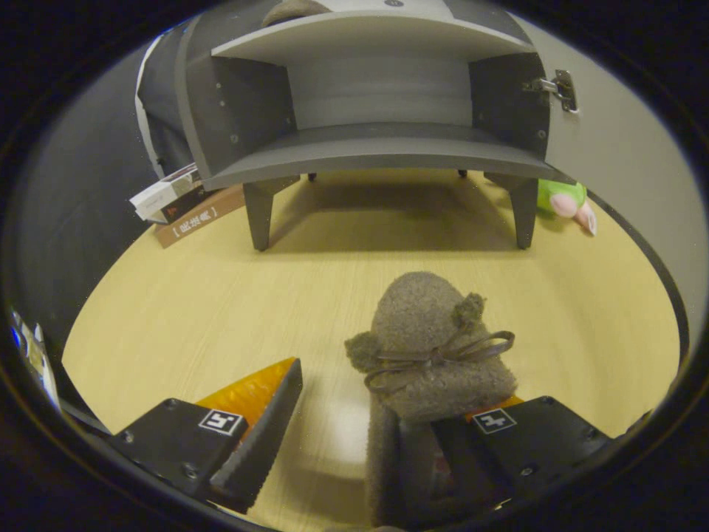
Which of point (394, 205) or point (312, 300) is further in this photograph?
point (394, 205)

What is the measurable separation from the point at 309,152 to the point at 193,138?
0.402 ft

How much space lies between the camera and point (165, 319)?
225 millimetres

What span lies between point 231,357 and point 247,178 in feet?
0.624

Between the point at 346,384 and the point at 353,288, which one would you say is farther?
the point at 353,288

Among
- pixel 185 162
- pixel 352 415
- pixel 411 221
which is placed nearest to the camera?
pixel 352 415

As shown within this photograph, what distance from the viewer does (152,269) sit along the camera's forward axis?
322 millimetres

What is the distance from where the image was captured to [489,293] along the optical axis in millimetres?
213

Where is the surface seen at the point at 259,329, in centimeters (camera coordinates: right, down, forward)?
(-8.9, 6.7, 20.8)

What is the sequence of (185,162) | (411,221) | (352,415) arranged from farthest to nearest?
1. (185,162)
2. (411,221)
3. (352,415)

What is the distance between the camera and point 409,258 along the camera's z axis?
0.268 meters

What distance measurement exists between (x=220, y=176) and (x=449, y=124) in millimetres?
397

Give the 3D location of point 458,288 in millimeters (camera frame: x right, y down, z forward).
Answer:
(103, 25, 223)

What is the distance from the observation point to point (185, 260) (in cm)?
32.4

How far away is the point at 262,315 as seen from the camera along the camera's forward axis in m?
0.221

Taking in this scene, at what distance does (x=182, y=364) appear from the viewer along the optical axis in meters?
0.174

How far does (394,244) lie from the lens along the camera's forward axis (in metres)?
0.293

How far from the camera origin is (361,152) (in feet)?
0.612

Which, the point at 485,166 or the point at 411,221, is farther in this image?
the point at 411,221

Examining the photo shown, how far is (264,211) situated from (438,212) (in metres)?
0.250

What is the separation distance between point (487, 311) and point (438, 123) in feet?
1.297

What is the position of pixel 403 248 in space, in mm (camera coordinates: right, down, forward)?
(58, -24, 284)

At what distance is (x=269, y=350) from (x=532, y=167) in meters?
0.306
